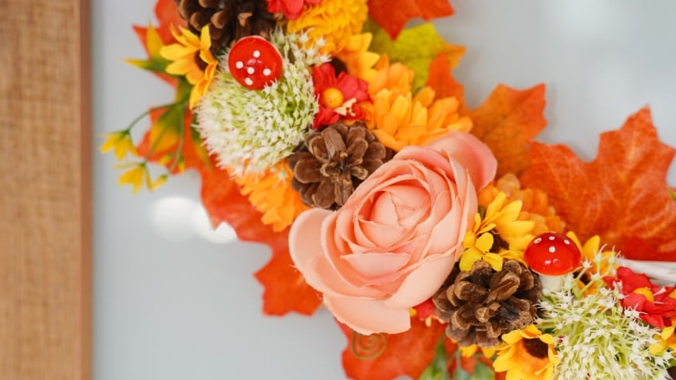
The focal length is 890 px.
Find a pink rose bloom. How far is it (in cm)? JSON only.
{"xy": [394, 233], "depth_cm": 29.6}
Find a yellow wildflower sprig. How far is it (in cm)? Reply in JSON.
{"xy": [153, 142], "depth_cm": 35.6}
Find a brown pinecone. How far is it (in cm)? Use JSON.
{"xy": [488, 302], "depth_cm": 29.4}
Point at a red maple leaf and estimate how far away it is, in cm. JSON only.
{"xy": [627, 193], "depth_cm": 32.7}
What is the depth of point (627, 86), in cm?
33.7
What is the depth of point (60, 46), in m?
0.368
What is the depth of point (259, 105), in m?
0.315
